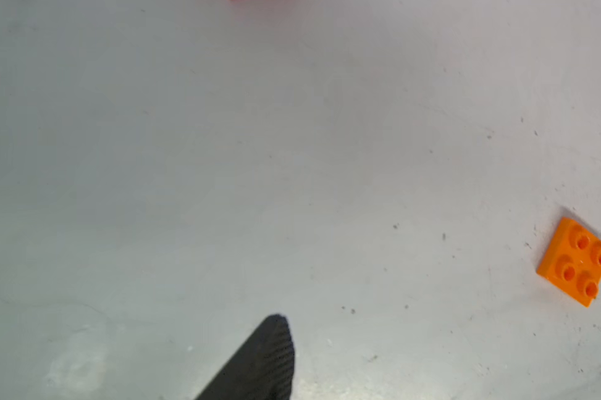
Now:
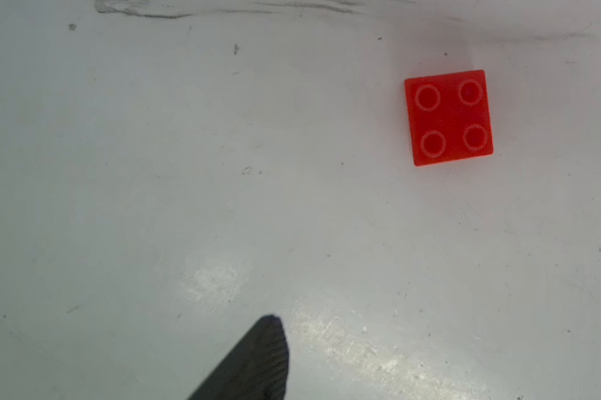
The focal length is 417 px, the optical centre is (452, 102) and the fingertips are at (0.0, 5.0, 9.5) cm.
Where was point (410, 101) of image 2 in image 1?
out of view
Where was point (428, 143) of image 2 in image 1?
out of view
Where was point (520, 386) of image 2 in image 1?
[394, 214]
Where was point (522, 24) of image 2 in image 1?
out of view
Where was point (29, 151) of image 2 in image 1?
out of view
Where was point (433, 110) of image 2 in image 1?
out of view
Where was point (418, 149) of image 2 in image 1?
out of view
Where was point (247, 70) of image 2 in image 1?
out of view
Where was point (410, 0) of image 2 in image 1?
out of view
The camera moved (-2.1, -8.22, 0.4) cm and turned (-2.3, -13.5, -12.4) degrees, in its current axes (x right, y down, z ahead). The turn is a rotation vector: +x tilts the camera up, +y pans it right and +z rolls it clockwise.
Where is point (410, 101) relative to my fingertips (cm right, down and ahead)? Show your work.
Match in image 1: out of view, so can't triangulate
Estimated depth ~ 15.5 cm
Right of the camera = (x - centre x) * depth / focal length = (410 - 452) * 15.5 / 417 = -1.6 cm
Down from the camera = (y - centre y) * depth / focal length = (101 - 102) * 15.5 / 417 = 0.0 cm
From the fingertips = (right, down, depth) - fingertips = (-1.6, 0.0, 15.5) - (0.0, 5.0, 9.5) = (-1.6, -5.0, 6.0) cm
Would closing now pinch that exact spot? no
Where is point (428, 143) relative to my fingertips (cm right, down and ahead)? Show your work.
Match in image 1: out of view, so can't triangulate
Estimated depth ~ 15.7 cm
Right of the camera = (x - centre x) * depth / focal length = (428 - 452) * 15.7 / 417 = -0.9 cm
Down from the camera = (y - centre y) * depth / focal length = (143 - 102) * 15.7 / 417 = 1.5 cm
From the fingertips = (right, down, depth) - fingertips = (-0.9, 1.5, 15.7) - (0.0, 5.0, 9.5) = (-0.9, -3.5, 6.2) cm
Would closing now pinch that exact spot? no
